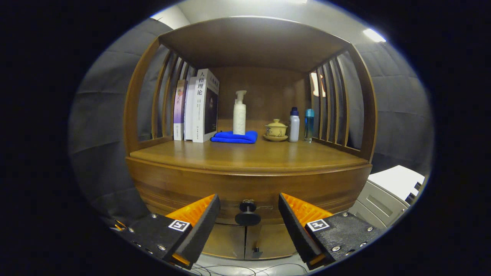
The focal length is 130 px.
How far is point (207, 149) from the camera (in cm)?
28.2
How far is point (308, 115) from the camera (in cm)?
41.6
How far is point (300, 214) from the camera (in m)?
0.092
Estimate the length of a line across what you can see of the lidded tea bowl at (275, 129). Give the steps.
Actual size ≈ 6.8 cm
Edges: (266, 130), (286, 130)
Apparent size = 286 - 266 = 20 px
